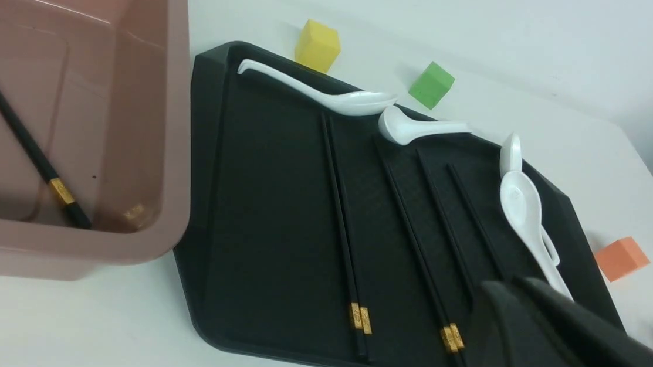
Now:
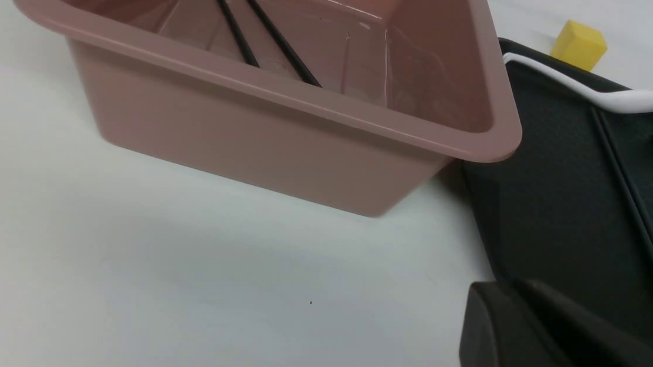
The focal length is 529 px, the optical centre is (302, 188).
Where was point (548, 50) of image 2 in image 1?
[292, 46]
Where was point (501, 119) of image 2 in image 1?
[168, 205]
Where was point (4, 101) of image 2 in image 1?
out of view
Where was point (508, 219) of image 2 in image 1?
[219, 253]
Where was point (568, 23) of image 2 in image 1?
[308, 22]
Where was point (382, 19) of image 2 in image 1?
[110, 24]
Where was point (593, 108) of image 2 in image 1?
[323, 112]
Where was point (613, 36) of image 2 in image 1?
[360, 22]
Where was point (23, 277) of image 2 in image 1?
out of view
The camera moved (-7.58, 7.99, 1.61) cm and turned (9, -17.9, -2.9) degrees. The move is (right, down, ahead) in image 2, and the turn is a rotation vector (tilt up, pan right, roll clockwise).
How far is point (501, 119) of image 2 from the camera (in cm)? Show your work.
Same point in image 1: (168, 205)
Lens distortion: small
Corrected for the turn = (168, 205) rotated by (-9, 17.9, 2.9) degrees = (333, 286)
Shift in x = 333 - 501 = -168 px
Pixels from centre = 333 - 302 = 31 px
Depth = (focal length · move right - pixels from centre · move ahead) / shift = (529 · (-7.58) - 31 · 1.61) / (-168) = (-4009.82 - 49.91) / (-168) = -4059.73 / (-168) = 24.2 cm
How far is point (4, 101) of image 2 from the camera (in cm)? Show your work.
Same point in image 1: out of view, so can't triangulate
Depth ≈ 27.8 cm
